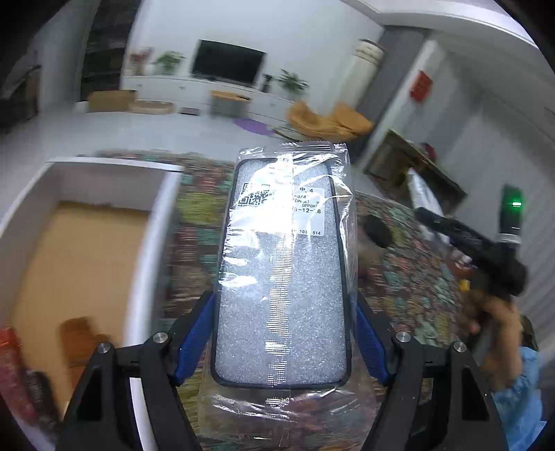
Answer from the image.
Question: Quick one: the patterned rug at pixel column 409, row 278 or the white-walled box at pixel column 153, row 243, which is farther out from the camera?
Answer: The patterned rug sits farther back.

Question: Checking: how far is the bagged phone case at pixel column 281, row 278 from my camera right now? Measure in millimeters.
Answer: Close to 117mm.

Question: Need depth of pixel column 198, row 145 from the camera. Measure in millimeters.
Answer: 1697mm or so.

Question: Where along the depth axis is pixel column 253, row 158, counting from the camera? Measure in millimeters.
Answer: It's 153mm away.

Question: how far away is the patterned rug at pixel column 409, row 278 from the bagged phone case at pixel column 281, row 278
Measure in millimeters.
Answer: 591mm

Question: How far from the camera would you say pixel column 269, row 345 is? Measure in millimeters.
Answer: It's roughly 103mm from the lens.

